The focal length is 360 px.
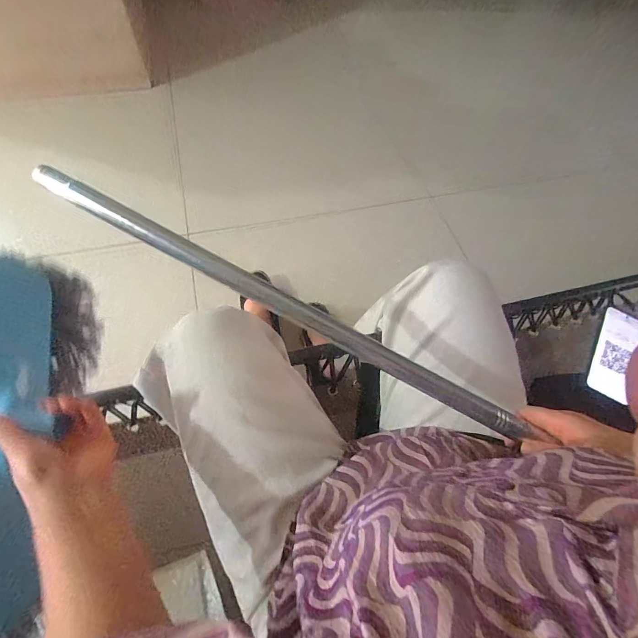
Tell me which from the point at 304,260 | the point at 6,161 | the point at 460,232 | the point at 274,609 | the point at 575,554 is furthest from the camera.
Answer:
the point at 6,161

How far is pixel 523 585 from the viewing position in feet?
0.538

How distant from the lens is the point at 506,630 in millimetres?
144

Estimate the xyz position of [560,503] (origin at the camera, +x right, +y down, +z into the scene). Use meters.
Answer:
(0.140, 0.108, 0.213)

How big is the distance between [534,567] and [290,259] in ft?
2.987

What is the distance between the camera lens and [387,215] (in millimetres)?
1163

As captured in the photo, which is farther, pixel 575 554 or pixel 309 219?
pixel 309 219

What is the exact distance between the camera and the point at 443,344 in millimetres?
490

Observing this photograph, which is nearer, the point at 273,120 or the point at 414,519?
the point at 414,519

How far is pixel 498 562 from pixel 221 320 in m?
0.394

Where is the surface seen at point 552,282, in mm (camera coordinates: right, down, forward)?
(721, -113, 1130)

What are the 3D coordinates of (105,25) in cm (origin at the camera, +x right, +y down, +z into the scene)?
(-85.2, -117.1, 141.5)

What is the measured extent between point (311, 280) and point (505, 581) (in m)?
0.884

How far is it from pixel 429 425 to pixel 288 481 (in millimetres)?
197

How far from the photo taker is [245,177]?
4.973 feet

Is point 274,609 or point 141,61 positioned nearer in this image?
point 274,609

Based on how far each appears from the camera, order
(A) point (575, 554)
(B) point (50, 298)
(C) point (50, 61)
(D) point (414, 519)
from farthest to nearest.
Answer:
(C) point (50, 61) > (B) point (50, 298) > (D) point (414, 519) > (A) point (575, 554)

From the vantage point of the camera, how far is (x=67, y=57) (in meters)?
1.522

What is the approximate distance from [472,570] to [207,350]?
351mm

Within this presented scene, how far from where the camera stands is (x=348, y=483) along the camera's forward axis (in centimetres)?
38.9

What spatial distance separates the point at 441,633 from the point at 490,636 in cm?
1.8

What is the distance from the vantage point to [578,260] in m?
1.097

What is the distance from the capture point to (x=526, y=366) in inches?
23.78
